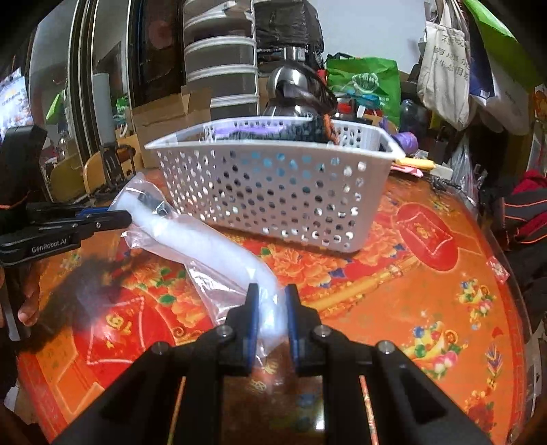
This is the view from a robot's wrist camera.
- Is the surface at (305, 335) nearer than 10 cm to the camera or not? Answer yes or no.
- yes
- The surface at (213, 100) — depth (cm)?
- around 49 cm
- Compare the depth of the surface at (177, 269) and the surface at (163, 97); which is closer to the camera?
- the surface at (177, 269)
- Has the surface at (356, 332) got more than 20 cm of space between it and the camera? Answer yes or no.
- no
